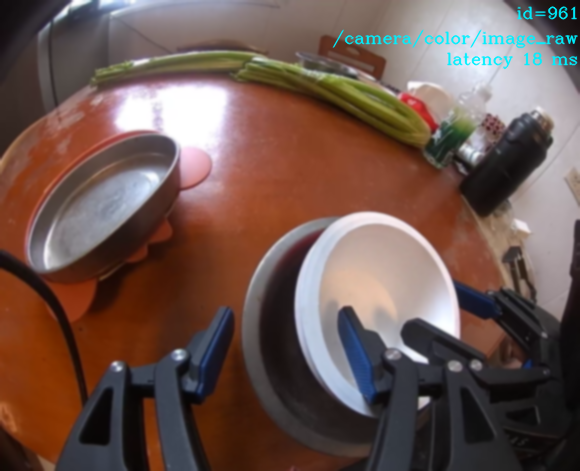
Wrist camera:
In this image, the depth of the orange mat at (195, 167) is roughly 14.2 cm.
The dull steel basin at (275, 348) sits 9.7 cm from the camera.
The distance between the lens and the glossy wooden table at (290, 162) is 22.6 cm.
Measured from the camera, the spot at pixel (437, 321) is 11.5 cm away.
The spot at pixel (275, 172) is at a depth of 21.3 cm.
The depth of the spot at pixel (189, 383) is 6.5 cm.
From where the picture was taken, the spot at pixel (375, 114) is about 32.1 cm away.
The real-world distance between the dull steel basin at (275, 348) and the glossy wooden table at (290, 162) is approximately 19.1 cm.
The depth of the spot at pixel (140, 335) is 11.2 cm.
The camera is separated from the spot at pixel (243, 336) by 9.0 cm.
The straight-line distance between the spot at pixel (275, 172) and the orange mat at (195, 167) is 9.1 cm.
